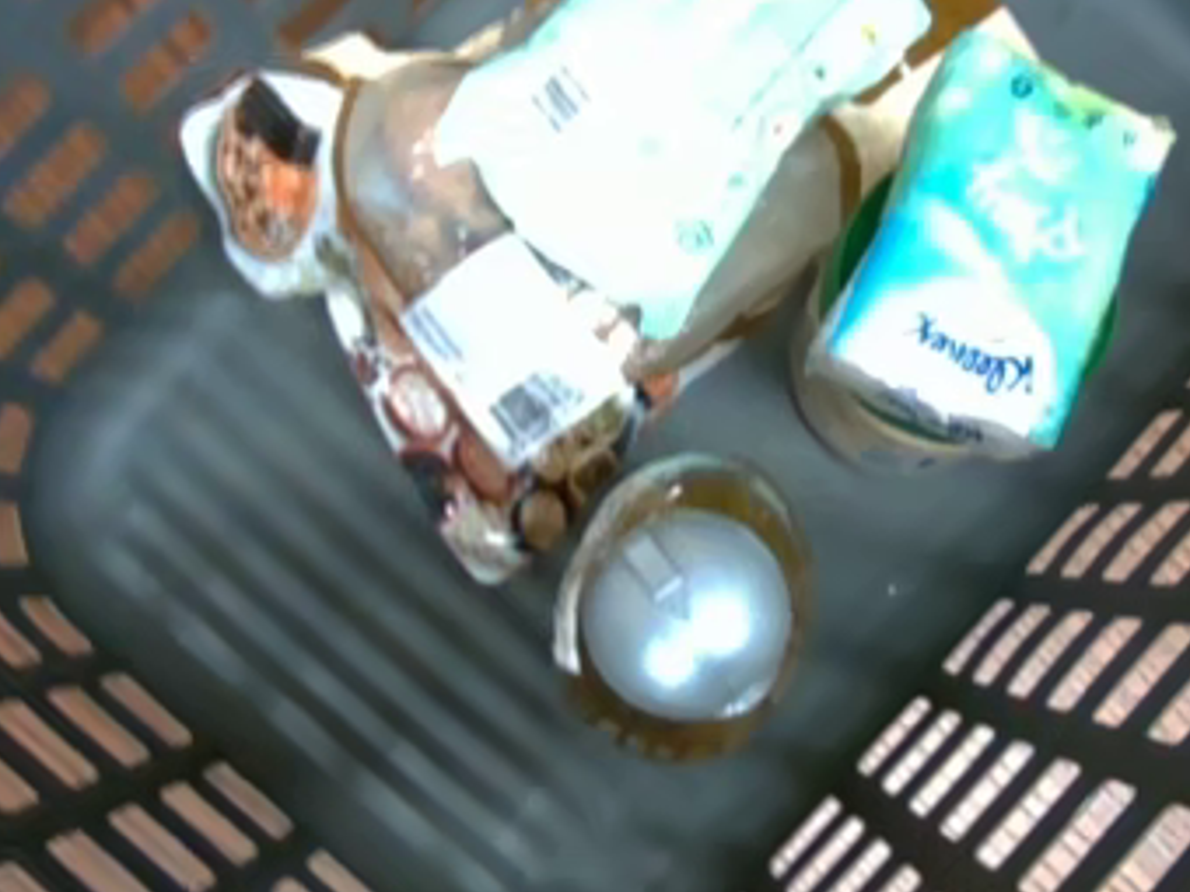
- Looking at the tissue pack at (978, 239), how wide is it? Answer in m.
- roughly 0.05 m
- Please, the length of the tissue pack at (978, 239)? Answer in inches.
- roughly 3 in
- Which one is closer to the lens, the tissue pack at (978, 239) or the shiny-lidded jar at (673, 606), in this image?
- the shiny-lidded jar
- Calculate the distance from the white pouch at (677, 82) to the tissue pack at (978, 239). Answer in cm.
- roughly 10 cm
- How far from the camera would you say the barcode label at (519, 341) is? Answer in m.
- roughly 0.29 m
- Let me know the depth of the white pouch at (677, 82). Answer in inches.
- roughly 11 in
